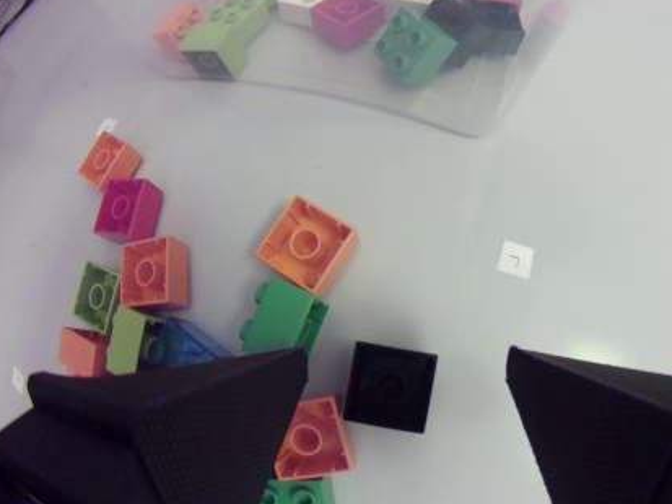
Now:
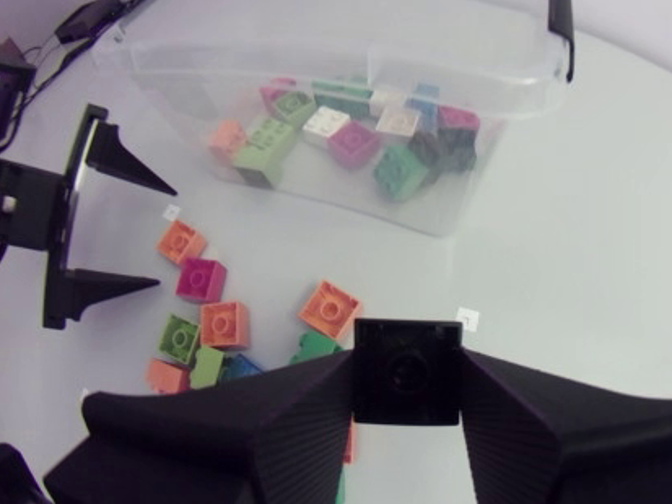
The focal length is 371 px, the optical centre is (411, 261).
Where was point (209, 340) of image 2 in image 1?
[131, 297]
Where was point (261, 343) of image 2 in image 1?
[204, 299]
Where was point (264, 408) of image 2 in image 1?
on the gripper
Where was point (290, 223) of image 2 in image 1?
[253, 121]
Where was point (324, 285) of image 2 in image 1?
[297, 204]
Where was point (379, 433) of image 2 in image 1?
[386, 434]
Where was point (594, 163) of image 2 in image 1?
[655, 73]
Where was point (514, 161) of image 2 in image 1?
[564, 55]
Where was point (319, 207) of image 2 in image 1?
[296, 97]
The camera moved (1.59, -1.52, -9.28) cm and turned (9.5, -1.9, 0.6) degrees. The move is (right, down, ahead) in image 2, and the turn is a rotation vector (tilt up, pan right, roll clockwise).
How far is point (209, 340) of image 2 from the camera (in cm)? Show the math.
Same point in image 1: (131, 297)
Lens distortion: too large to triangulate
Estimated depth ≈ 23.1 cm
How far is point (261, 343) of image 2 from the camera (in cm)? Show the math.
Same point in image 1: (204, 299)
Lens distortion: too large to triangulate
Estimated depth ≈ 25.1 cm
